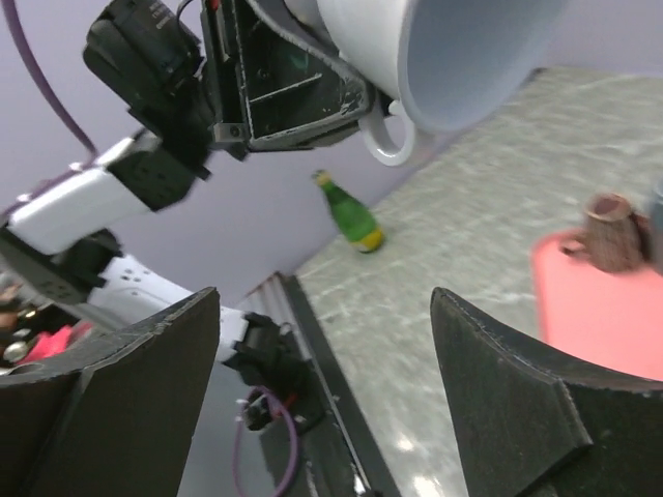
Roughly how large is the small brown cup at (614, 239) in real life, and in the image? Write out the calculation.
Actual span ~ 8.6 cm
Endpoints: (585, 218), (643, 261)
Span in pixels = sqrt((643 - 585)**2 + (261 - 218)**2) = 72 px
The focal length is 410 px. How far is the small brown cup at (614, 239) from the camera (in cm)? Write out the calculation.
Distance from the camera = focal length * actual span / span in pixels = 410 * 8.6 / 72 = 49.0 cm
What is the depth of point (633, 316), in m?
0.452
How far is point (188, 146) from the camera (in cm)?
32.6
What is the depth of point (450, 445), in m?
0.475
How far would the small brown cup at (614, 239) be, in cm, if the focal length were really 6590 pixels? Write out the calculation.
Distance from the camera = focal length * actual span / span in pixels = 6590 * 8.6 / 72 = 787.1 cm
